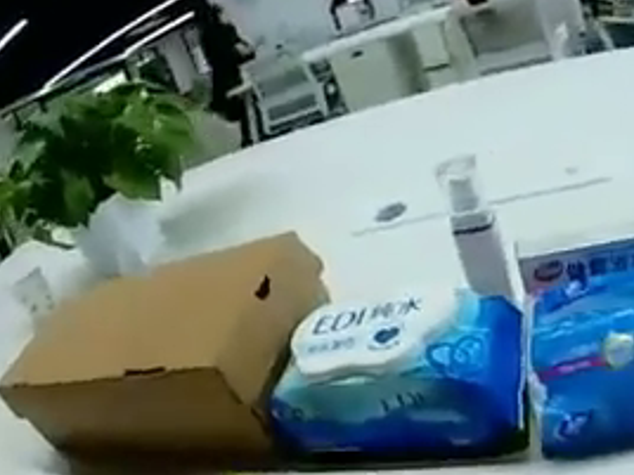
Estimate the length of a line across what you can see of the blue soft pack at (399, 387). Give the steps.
Actual size ≈ 9.3 cm
Endpoints: (399, 298), (399, 457)
Apparent size = 457 − 298 = 159 px
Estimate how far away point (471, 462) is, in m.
0.260
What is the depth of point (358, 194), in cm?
66.2
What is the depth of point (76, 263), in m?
0.944
